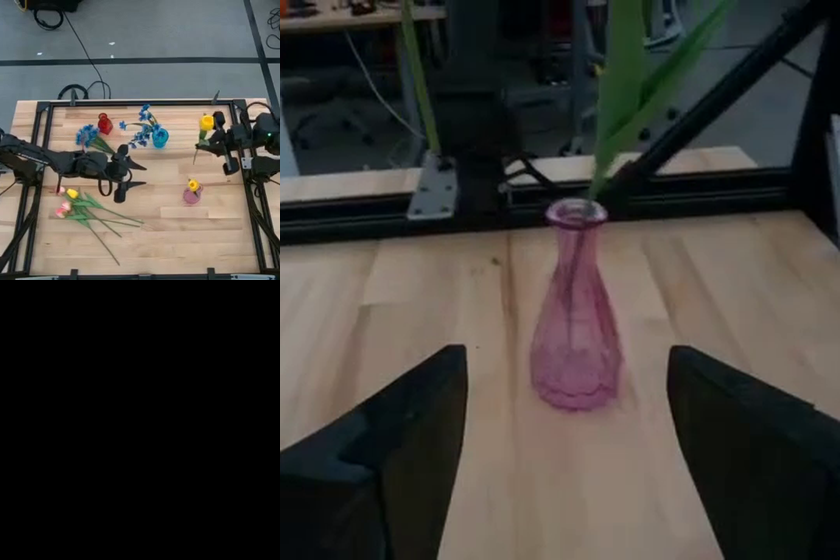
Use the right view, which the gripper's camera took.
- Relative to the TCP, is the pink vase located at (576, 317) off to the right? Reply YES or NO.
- YES
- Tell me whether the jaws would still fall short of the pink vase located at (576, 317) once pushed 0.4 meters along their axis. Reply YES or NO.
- NO
